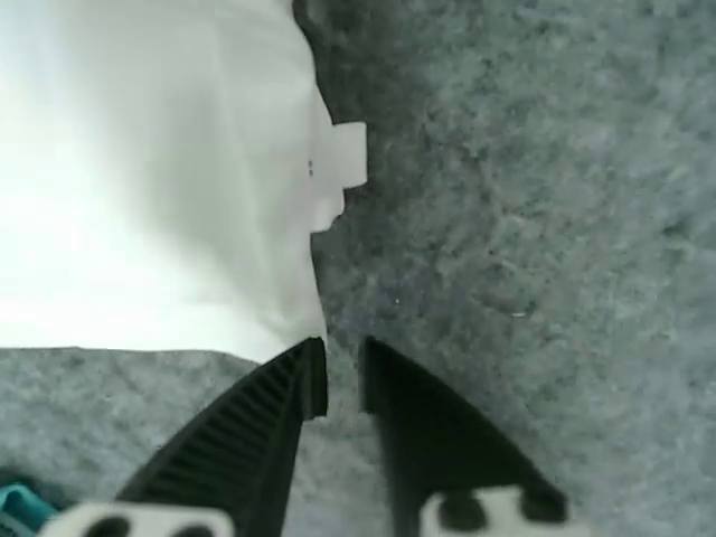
Q: I want the one farther from the camera, point column 646, row 366 or point column 481, row 38.
A: point column 646, row 366
Q: is the small white tag at column 348, row 168 more distant from the lens than point column 704, row 432
Answer yes or no.
A: no
Q: Distance of point column 482, row 137 from the lens? Write numbers in words.
A: five inches
Q: Estimate the real-world distance between point column 704, row 432 and point column 482, row 137. Write numbers in words.
A: five inches
Q: Give an estimate of the distance between point column 680, row 195 and the small white tag at column 348, row 168. Write numbers in words.
A: four inches
Q: How much distance separates the camera from point column 680, row 195? Write numbers in words.
A: five inches
Q: Let me know the depth of point column 56, row 288. Write numbers in words.
A: five inches
Q: Along the viewing direction, how far away is point column 431, row 218? Write numbers in words.
A: five inches
